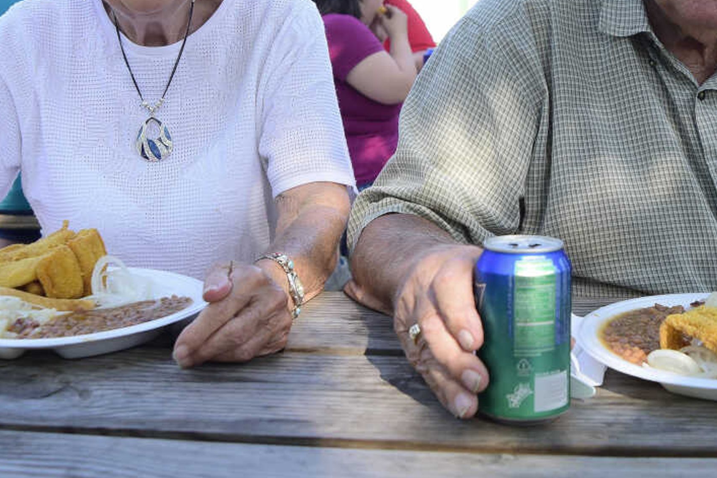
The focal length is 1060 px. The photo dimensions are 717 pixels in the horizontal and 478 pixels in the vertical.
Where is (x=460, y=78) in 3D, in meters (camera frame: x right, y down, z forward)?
(0.20, -0.32, 2.05)

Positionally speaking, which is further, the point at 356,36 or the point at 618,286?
the point at 356,36

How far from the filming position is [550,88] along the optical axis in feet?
6.75

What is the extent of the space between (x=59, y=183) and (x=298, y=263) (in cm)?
71

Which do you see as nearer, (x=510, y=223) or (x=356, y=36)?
(x=510, y=223)

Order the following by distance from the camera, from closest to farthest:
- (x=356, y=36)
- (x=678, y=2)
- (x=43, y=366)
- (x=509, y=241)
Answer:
(x=509, y=241) < (x=43, y=366) < (x=678, y=2) < (x=356, y=36)

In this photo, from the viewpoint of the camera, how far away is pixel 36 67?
2337 mm

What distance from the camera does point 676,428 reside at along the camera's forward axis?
4.27ft

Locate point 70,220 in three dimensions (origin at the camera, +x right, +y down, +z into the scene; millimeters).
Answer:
(-613, -42, 2314)

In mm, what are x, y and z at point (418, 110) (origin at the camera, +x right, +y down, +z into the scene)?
(119, -252, 2044)

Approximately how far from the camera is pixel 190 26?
2365 mm

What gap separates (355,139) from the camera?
448cm

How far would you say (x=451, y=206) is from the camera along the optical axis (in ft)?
6.21

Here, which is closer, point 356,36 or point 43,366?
point 43,366

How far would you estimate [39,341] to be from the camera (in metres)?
1.61

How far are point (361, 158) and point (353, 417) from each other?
3162 mm

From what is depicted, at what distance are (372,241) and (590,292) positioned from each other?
17.4 inches

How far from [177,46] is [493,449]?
1.39 m

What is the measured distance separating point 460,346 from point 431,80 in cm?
87

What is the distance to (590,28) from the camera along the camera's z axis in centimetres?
207

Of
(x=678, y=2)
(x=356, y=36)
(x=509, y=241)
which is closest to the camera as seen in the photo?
(x=509, y=241)

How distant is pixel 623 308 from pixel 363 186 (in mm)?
3017

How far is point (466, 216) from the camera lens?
191 centimetres
